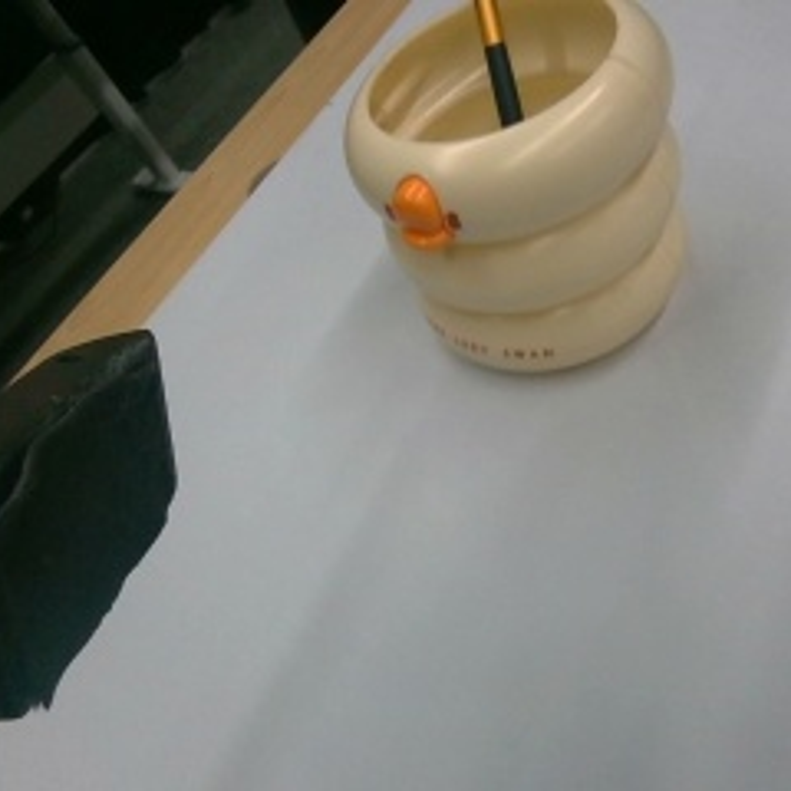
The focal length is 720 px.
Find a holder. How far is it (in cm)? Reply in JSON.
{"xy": [519, 199], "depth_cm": 19.8}
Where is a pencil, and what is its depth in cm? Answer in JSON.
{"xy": [492, 57], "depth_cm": 23.7}
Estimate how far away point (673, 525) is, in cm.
21.9
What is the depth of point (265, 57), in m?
2.039
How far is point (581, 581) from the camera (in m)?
0.218
